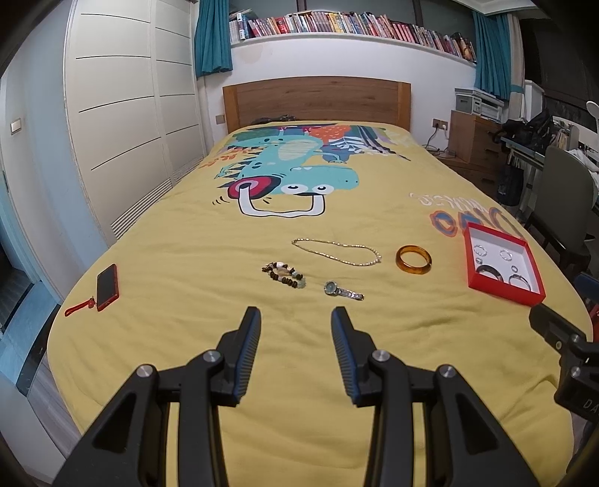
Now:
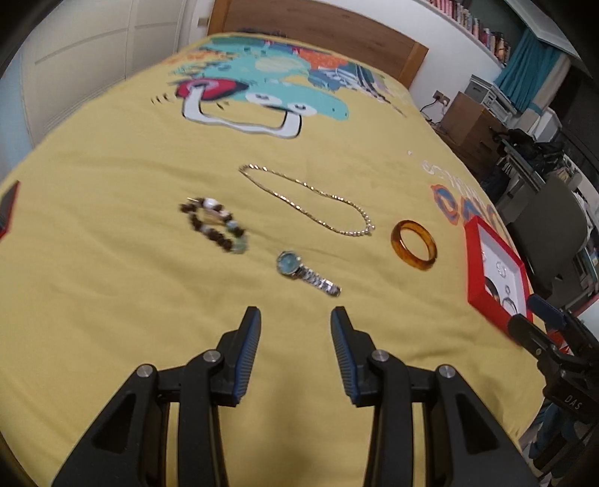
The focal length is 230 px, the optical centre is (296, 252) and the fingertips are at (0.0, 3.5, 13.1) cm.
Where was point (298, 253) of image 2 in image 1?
[335, 281]
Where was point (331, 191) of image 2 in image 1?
[350, 243]
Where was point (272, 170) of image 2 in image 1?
[311, 239]
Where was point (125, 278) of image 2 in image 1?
[235, 309]
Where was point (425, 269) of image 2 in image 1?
[422, 273]
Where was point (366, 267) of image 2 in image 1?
[377, 281]
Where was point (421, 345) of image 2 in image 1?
[422, 317]
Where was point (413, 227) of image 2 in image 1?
[411, 249]
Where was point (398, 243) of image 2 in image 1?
[400, 262]
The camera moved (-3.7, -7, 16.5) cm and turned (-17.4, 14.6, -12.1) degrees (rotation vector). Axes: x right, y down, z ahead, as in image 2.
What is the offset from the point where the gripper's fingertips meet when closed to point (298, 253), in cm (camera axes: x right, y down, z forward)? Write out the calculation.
Same point in image 1: (335, 281)
Lens distortion: small
Without the rotation = (335, 281) rotated by (17.4, -14.6, 12.1) degrees = (277, 212)
Disparity in y = 212 - 253 = -41 px
Pixels from centre = 212 - 252 = -40 px
Depth = (focal length * move down - pixels from centre * move ahead) / disparity = (230 * (-7) - (-40) * 16.5) / (-41) = (-1610 - (-660)) / (-41) = -950 / (-41) = 23.2 cm
Right of the camera = (x - centre x) * depth / focal length = (298 - 296) * 23.2 / 230 = 0.2 cm
Down from the camera = (y - centre y) * depth / focal length = (253 - 252) * 23.2 / 230 = 0.1 cm
Offset = (right, down, depth) - fingertips = (0.2, 0.1, 23.2) - (0.0, 3.5, 13.1) = (0.2, -3.4, 10.1) cm
Would the fingertips close on that exact spot? no
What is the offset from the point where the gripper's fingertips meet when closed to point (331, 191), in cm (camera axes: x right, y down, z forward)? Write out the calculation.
Same point in image 1: (350, 243)
Lens distortion: small
Without the rotation = (350, 243) rotated by (17.4, -14.6, 12.1) degrees = (300, 177)
Disparity in x = 300 - 331 = -31 px
Pixels from centre = 300 - 296 = 4 px
Depth = (focal length * move right - pixels from centre * move ahead) / disparity = (230 * (-3.7) - 4 * 16.5) / (-31) = (-851 - 66) / (-31) = -917 / (-31) = 29.6 cm
Right of the camera: about 4.6 cm
Down from the camera: about -8.0 cm
Offset = (right, down, depth) - fingertips = (4.6, -8.0, 29.6) - (0.0, 3.5, 13.1) = (4.6, -11.5, 16.5) cm
Would the fingertips close on that exact spot? no
